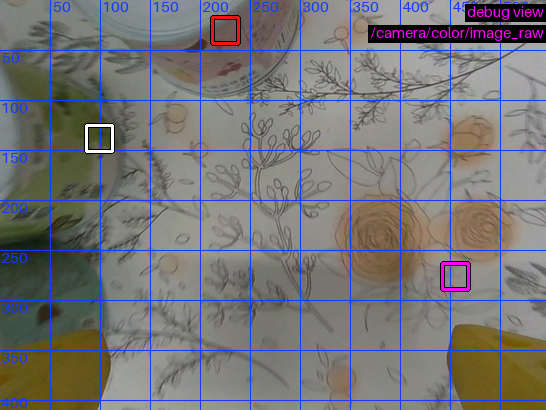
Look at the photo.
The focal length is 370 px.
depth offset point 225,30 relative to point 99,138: -4 cm
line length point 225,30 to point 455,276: 13 cm
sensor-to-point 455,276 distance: 16 cm
